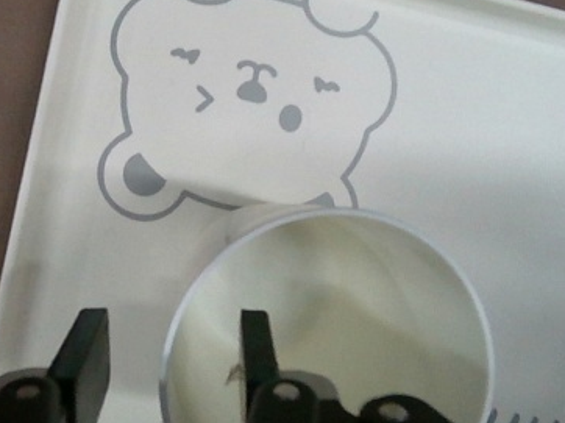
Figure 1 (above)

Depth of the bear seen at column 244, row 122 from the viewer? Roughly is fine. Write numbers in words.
two hundred fourteen millimetres
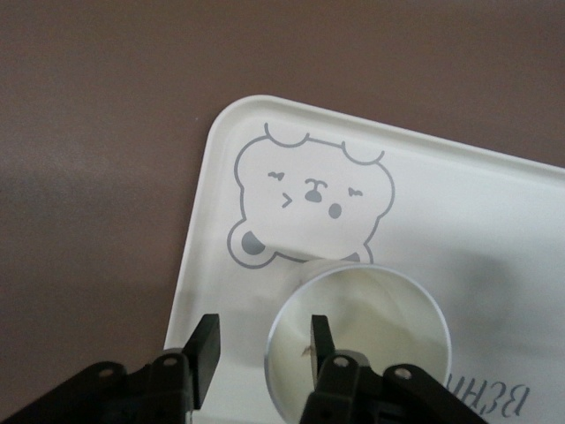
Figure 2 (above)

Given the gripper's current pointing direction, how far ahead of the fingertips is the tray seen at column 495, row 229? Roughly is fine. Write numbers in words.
sixty-nine millimetres
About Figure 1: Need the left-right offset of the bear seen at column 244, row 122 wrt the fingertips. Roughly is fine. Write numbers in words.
twenty-three millimetres to the right
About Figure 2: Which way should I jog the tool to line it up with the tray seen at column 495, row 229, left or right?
right
